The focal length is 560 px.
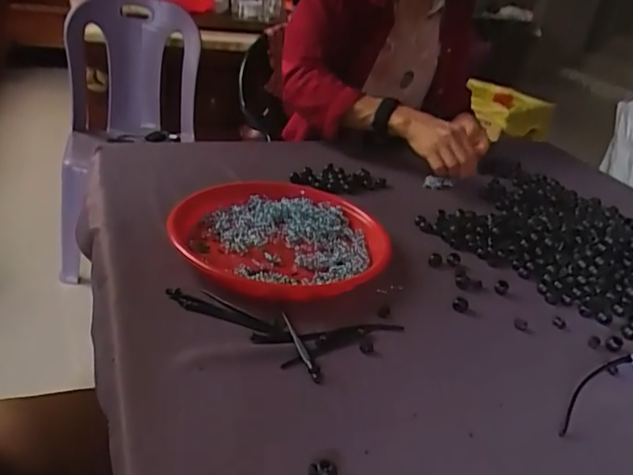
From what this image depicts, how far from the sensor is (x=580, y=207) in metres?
0.901

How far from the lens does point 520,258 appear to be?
28.19 inches

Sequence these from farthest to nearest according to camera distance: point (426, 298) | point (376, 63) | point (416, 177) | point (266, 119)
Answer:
point (266, 119), point (376, 63), point (416, 177), point (426, 298)

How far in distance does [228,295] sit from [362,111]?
1.621 ft

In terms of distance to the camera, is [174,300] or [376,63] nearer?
[174,300]

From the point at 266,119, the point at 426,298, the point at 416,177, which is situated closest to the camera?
the point at 426,298

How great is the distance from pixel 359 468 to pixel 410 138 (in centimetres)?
62.5

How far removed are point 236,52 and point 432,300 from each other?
1.847 m

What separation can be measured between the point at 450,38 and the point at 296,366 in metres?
0.886

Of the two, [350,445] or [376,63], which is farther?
[376,63]

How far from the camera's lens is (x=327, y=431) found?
0.429 meters

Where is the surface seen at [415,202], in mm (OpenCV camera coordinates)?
(159, -57, 922)

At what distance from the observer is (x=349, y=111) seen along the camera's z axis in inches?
37.41

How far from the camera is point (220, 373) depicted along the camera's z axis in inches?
18.62

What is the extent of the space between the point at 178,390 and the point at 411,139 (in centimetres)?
61.1

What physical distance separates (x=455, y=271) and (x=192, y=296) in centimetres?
31.8

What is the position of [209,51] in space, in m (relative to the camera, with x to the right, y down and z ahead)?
(-0.424, -0.736, 2.198)

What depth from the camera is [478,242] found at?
74.5 centimetres

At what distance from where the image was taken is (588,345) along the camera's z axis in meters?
0.591

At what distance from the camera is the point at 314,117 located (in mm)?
1006

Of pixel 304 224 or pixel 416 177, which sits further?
pixel 416 177

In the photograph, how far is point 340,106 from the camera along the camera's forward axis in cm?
98.1

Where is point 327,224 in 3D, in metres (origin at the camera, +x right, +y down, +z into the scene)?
(0.013, -0.016, 0.718)
